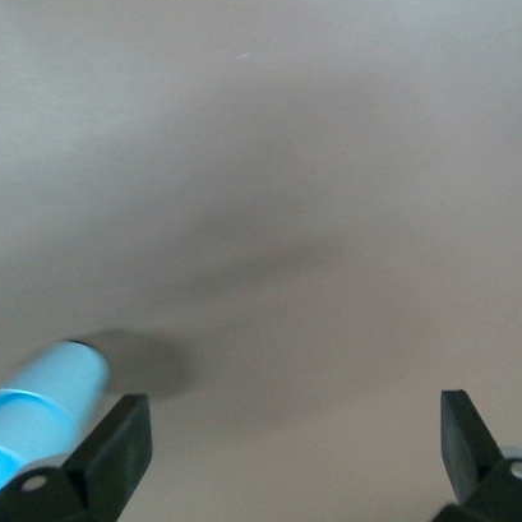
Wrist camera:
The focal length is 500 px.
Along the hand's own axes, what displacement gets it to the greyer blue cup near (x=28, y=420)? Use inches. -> left by 8.3 inches, down by 4.4 inches, forward by 7.4 inches
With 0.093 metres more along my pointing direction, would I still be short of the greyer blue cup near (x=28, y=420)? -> yes
